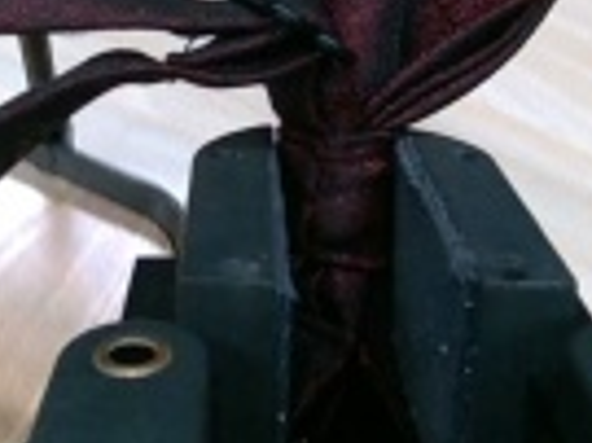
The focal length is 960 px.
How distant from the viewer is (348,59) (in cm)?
9.5

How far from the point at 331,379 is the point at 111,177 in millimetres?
204

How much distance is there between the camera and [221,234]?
3.28 inches

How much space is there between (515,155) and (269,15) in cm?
26.5

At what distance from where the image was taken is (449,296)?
7.9 centimetres

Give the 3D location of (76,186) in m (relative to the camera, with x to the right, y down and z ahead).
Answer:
(-0.070, -0.011, 0.300)

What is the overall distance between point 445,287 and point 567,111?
29.6 centimetres

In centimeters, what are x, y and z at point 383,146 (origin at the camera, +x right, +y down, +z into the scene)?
(0.9, -0.8, 9.9)

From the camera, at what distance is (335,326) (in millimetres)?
98

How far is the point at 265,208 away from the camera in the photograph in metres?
0.088

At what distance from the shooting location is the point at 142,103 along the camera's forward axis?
0.331 metres

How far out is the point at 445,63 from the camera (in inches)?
3.78

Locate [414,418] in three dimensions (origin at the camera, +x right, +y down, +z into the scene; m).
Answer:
(0.011, 0.018, 0.089)

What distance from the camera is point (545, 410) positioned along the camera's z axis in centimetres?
7.6

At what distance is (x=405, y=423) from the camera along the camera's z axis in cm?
9.4
